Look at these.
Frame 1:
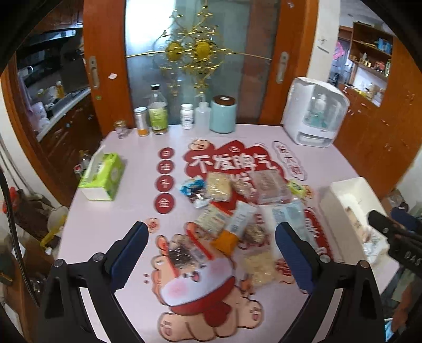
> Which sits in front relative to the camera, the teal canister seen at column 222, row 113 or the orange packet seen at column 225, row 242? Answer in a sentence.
The orange packet is closest.
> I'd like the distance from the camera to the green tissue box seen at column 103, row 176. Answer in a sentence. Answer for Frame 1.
The green tissue box seen at column 103, row 176 sits about 13.7 inches away.
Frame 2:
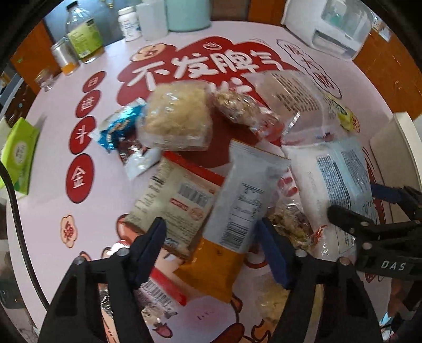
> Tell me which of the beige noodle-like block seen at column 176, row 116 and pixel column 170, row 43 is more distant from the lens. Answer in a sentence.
It's pixel column 170, row 43.
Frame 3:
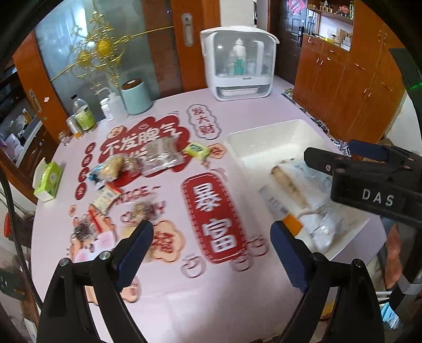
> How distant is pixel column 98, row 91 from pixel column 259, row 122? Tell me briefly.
About 27.1 inches.
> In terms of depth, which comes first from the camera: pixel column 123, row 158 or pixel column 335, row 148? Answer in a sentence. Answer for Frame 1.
It looks like pixel column 123, row 158 is nearer.
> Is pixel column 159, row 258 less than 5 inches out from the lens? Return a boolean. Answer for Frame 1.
false
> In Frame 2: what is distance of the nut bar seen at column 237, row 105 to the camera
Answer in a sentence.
The camera is 5.8 inches from the nut bar seen at column 237, row 105.
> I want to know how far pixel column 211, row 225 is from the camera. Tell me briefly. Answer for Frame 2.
Roughly 4.5 inches from the viewpoint.
